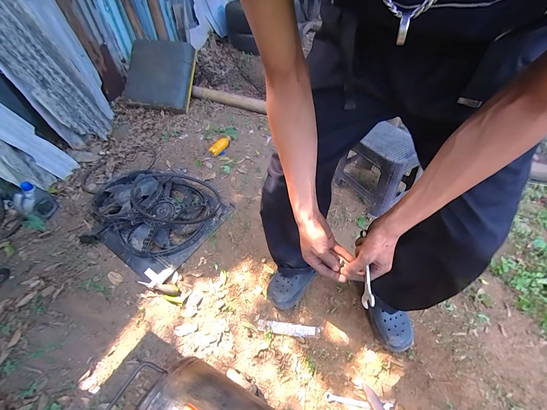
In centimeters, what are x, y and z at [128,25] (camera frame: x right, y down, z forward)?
(-100.6, -123.8, 172.8)

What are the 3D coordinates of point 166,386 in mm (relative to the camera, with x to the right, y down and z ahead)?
(-219, 372, 511)

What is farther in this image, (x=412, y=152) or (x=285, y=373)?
(x=412, y=152)

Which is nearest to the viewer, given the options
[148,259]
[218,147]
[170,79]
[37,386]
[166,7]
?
[37,386]

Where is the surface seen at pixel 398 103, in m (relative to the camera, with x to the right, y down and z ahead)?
(0.231, -0.187, 0.463)

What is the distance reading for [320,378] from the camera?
74.1cm

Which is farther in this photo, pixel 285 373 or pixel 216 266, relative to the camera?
pixel 216 266

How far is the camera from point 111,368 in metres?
0.778

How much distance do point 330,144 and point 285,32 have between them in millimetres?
271

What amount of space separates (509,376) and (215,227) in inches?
43.61

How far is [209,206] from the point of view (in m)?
1.168

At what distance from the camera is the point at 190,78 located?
5.638 ft

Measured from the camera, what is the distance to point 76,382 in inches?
29.54

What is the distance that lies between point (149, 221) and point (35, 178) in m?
0.745

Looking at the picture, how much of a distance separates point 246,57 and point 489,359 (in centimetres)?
255.5

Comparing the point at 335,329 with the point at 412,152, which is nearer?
the point at 335,329

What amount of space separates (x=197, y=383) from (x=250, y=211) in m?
0.751

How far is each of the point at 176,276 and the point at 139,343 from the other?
0.245 meters

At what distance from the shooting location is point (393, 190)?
1.018 m

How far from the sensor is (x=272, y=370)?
2.513ft

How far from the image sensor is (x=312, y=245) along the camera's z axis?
1.523 feet

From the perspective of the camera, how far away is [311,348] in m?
0.791

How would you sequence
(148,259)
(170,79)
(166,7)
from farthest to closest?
(166,7), (170,79), (148,259)
